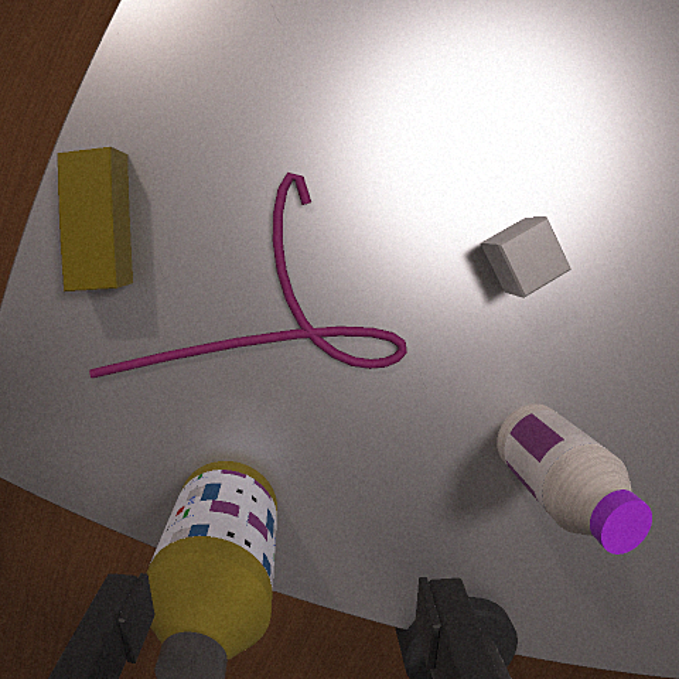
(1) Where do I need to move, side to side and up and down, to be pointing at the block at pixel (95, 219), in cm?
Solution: left: 11.6 and up: 9.8
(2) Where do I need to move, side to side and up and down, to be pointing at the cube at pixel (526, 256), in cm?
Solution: right: 12.8 and up: 7.6
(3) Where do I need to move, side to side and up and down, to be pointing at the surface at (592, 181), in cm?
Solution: right: 18.9 and up: 12.7
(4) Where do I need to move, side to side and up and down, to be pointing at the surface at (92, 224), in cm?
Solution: left: 11.8 and up: 9.6
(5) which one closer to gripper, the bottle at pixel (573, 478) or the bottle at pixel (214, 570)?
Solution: bottle at pixel (214, 570)
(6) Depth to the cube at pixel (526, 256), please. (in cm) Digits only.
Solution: 31.7
